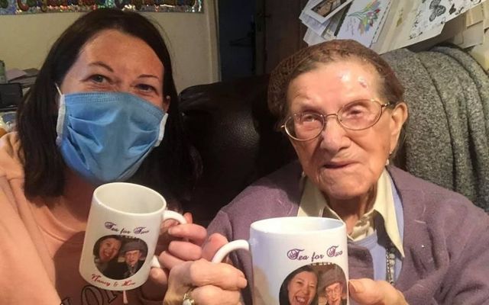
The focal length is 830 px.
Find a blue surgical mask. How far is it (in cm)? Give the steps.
Location: (107, 133)
Edge pixels: (57, 136), (163, 131)
Span in the image = √((163 - 57)² + (136 - 131)²) = 106 px
Real span ≈ 13.2 cm
Distance from the camera = focal length × real span / span in the image = 830 × 13.2 / 106 = 103.4 cm
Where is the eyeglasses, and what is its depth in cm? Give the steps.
Location: (343, 117)
Edge pixels: (285, 130), (392, 104)
Span in the image = √((392 - 285)² + (130 - 104)²) = 110 px
Real span ≈ 13.2 cm
Distance from the camera = focal length × real span / span in the image = 830 × 13.2 / 110 = 99.6 cm
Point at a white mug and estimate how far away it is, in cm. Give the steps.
Location: (123, 235)
Edge pixels: (104, 288), (140, 185)
Span in the image = √((140 - 104)² + (288 - 185)²) = 109 px
Real span ≈ 11.5 cm
Distance from the camera = focal length × real span / span in the image = 830 × 11.5 / 109 = 87.6 cm
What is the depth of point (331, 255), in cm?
78.0
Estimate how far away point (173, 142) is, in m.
1.171
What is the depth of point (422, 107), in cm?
110.5
